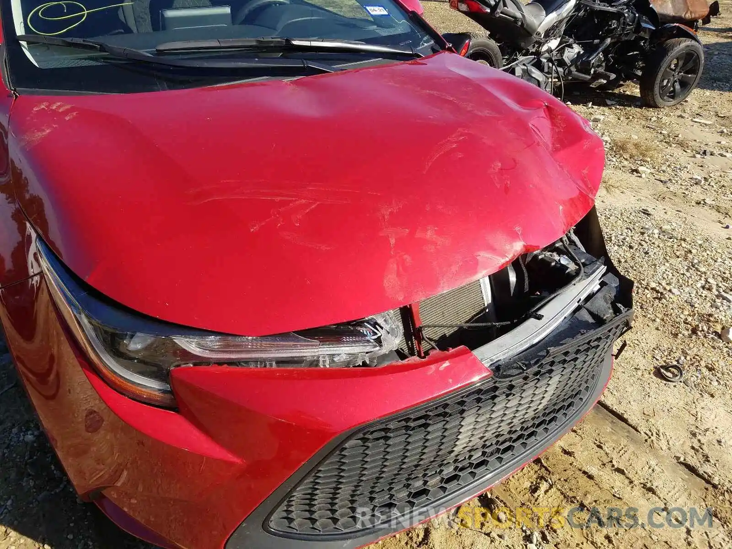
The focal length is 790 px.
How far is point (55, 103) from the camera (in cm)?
181.1
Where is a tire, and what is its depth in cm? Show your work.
Location: (671, 72)
Edges: (647, 104), (695, 40)
Size in pixels = sqrt((695 - 647)**2 + (104 - 40)**2) = 80 px
Actual size ~ 50.4 cm
Distance from the camera = focal length * actual size / size in pixels = 790 * 50.4 / 80 = 497.7 cm
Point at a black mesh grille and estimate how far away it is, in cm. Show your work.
Location: (444, 444)
Edges: (274, 531), (625, 326)
Size in pixels = sqrt((625 - 274)**2 + (531 - 326)**2) = 406 px
Actual size ~ 82.2 cm
Distance from the camera = focal length * actual size / size in pixels = 790 * 82.2 / 406 = 159.9 cm
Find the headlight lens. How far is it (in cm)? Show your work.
Location: (177, 346)
Edges: (69, 325), (394, 348)
Size in pixels = sqrt((394 - 69)**2 + (348 - 325)**2) = 326 px
Actual size ~ 59.4 cm
Distance from the camera = focal length * actual size / size in pixels = 790 * 59.4 / 326 = 143.9 cm
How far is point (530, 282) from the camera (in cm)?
193.1
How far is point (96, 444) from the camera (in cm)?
150.0
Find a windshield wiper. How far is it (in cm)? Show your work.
Location: (175, 63)
Edges: (17, 36), (340, 69)
Size in pixels = sqrt((340 - 17)**2 + (69 - 36)**2) = 325 px
Actual size ~ 80.8 cm
Distance from the camera = focal length * actual size / size in pixels = 790 * 80.8 / 325 = 196.4 cm
